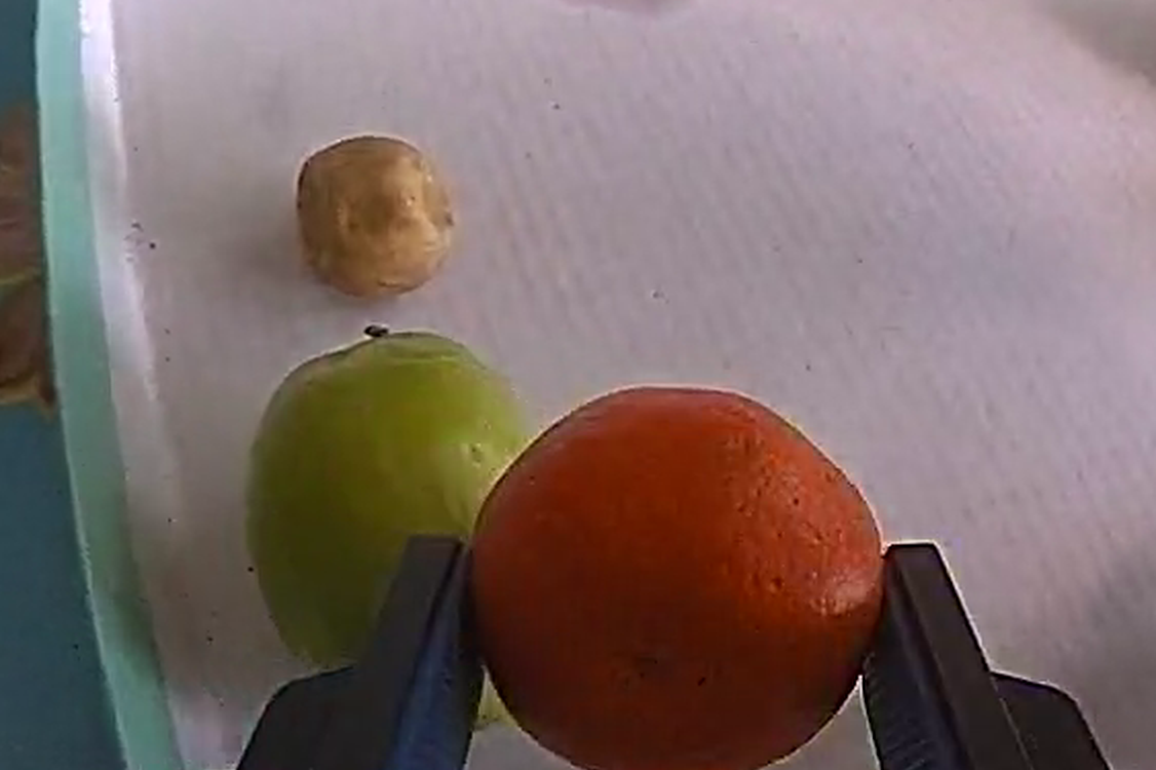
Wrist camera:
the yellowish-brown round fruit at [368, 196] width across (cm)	2.4
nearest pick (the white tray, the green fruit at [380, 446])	green fruit
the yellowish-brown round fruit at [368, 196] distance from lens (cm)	18.2
